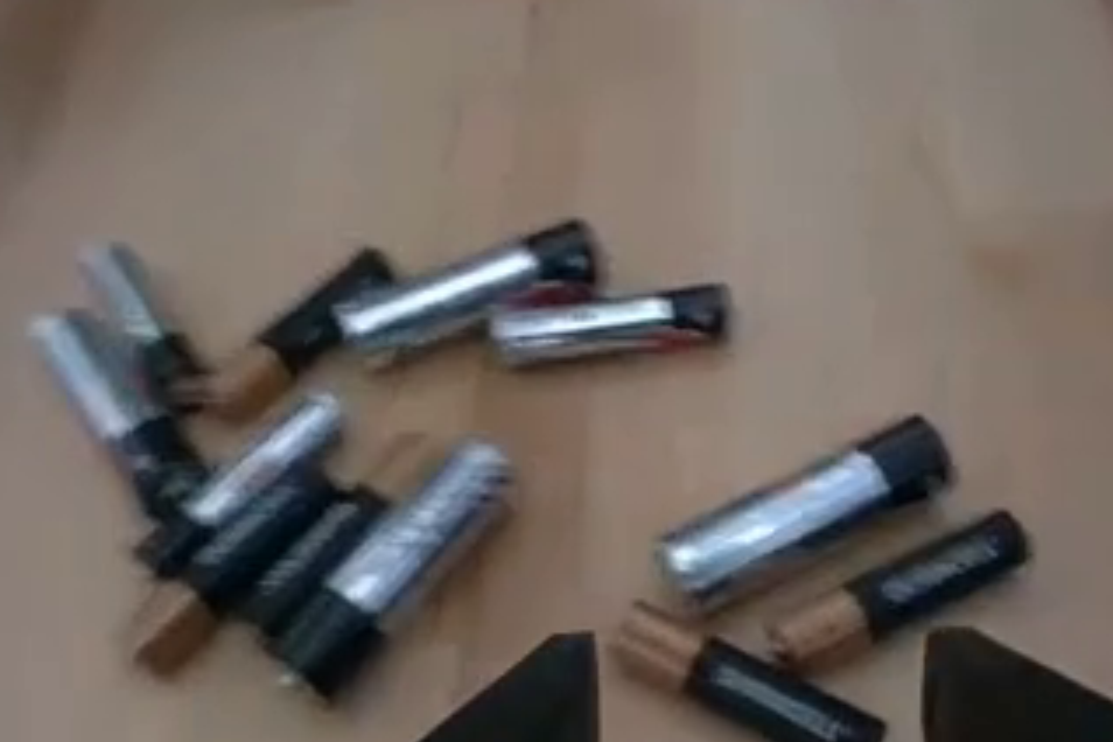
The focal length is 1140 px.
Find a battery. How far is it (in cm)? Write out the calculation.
Position in the image: (729, 551)
Edges: (670, 581), (942, 445)
Size in pixels = sqrt((942 - 670)^2 + (581 - 445)^2) = 304 px
True size ≈ 5.0 cm
Depth = focal length * true size / size in pixels = 1140 * 5.0 / 304 = 18.8 cm
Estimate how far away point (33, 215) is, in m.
0.246
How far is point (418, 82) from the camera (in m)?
0.263
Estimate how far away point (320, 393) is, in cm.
21.2
